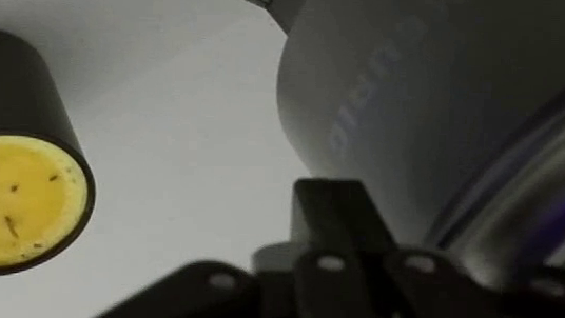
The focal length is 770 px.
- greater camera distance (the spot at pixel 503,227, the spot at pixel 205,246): the spot at pixel 205,246
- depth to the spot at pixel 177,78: 483 millimetres
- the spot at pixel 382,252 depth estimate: 138 millimetres
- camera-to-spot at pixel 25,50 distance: 417 millimetres
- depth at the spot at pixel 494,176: 184 millimetres
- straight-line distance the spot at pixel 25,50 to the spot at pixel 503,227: 313 millimetres
